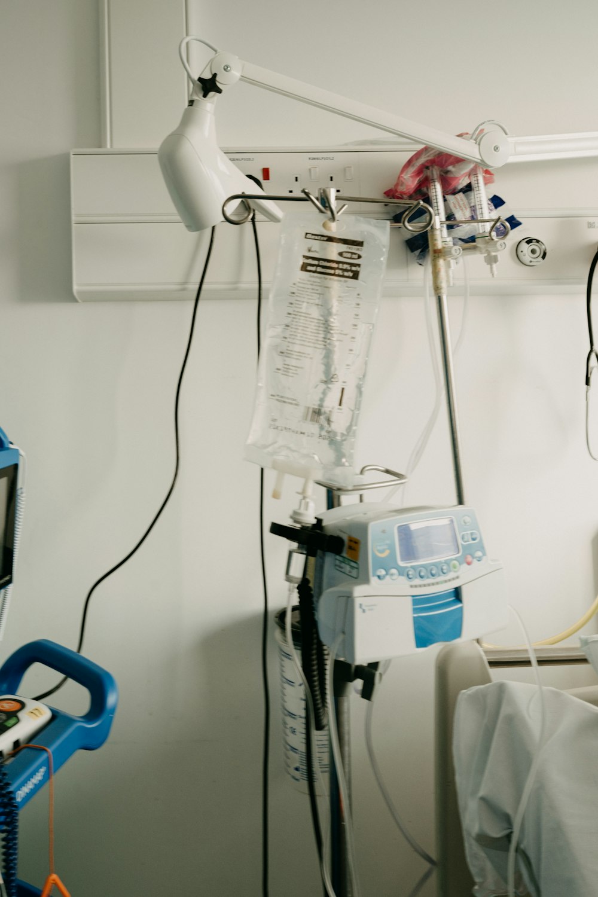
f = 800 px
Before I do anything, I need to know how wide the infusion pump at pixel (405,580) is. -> Just about 0.214 m.
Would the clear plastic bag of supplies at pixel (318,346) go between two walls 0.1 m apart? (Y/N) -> N
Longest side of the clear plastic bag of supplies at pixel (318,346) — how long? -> Around 0.321 m, longest side.
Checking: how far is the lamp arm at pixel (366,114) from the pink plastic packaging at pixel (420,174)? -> About 0.166 m.
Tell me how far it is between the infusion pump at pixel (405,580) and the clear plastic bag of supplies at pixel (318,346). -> About 0.300 m, straight-line.
